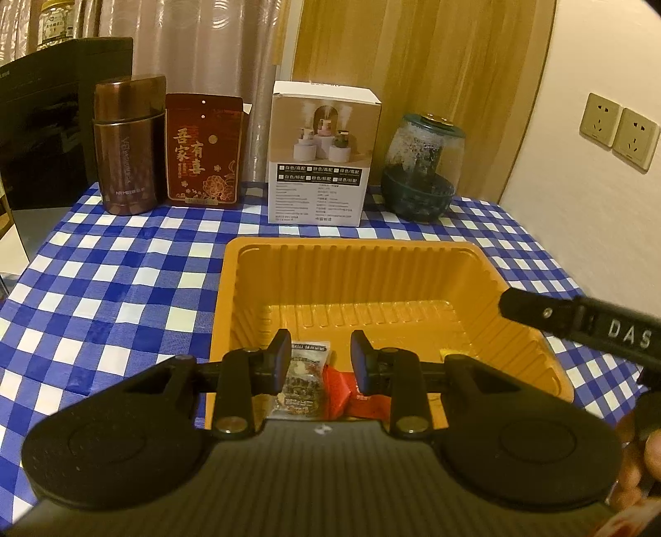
The depth of pixel (426, 271) is 32.4 cm.
The actual distance between pixel (377, 186) and pixel (426, 271) is close to 26.8 cm.
The camera sees pixel (87, 93) at a depth of 41.7 cm.
The estimated depth of pixel (377, 186) from the camera is 54.8 cm.
From where the picture was taken, pixel (572, 137) is about 41.2 cm away.
